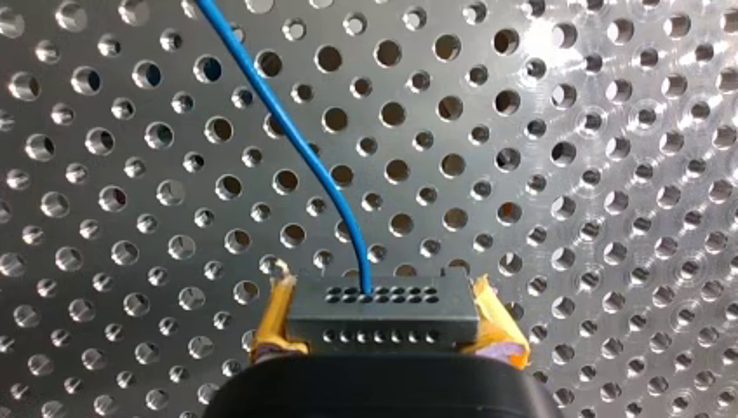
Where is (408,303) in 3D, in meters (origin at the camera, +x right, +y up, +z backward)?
(0.008, -0.018, -0.116)

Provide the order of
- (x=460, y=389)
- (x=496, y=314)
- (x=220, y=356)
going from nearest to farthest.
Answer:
1. (x=460, y=389)
2. (x=496, y=314)
3. (x=220, y=356)

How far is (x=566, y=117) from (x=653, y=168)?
0.129 ft

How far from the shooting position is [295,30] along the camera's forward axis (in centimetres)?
17.6

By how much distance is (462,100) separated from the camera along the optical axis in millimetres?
183

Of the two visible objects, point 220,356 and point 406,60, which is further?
point 220,356

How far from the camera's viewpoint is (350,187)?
0.189 metres

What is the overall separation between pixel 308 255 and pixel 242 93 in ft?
0.204

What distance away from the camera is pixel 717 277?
207mm

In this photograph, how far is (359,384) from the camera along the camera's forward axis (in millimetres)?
80

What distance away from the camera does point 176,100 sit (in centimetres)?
17.8

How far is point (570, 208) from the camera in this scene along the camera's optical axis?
0.198 m

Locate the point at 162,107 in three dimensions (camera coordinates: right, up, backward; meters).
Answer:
(-0.070, 0.039, -0.178)

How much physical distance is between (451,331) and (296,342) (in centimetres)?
3.4

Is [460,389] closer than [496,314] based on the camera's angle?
Yes

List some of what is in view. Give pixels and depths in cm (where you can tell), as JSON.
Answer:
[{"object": "connector", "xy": [383, 314], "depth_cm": 11.3}, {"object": "blue cable", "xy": [295, 138]}]

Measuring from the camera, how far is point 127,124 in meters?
0.178

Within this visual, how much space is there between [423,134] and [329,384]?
126mm
